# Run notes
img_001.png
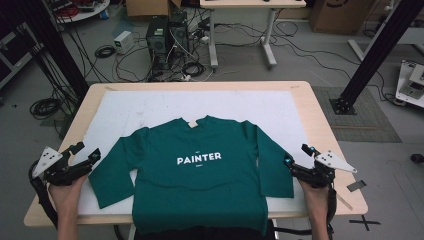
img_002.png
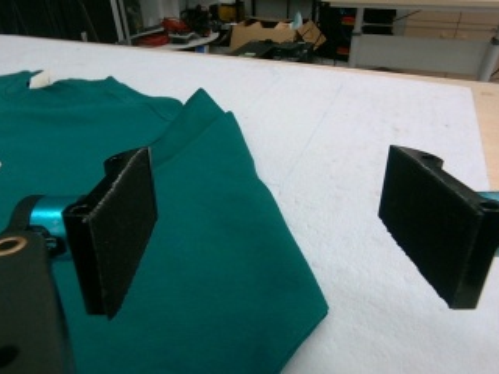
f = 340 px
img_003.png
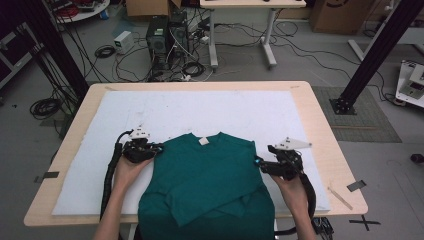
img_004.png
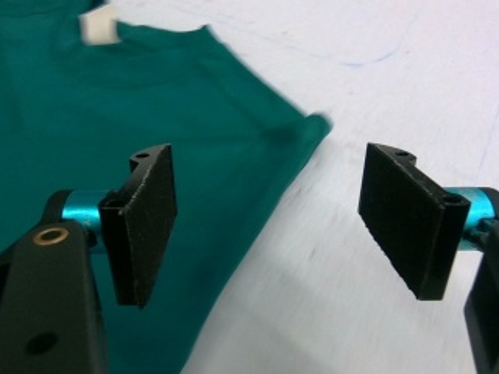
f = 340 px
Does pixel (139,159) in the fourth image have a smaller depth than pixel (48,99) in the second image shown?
Yes
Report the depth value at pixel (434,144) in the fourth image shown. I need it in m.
0.191 meters
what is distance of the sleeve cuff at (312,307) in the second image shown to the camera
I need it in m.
0.139 meters
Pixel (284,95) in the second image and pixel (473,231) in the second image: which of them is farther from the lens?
Pixel (284,95) in the second image
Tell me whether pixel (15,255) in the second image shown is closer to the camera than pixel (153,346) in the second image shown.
Yes
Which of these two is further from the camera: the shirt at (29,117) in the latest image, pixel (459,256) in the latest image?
The shirt at (29,117) in the latest image
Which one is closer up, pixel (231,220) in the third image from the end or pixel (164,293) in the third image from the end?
Pixel (164,293) in the third image from the end
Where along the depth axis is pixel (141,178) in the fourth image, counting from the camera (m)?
0.086 meters
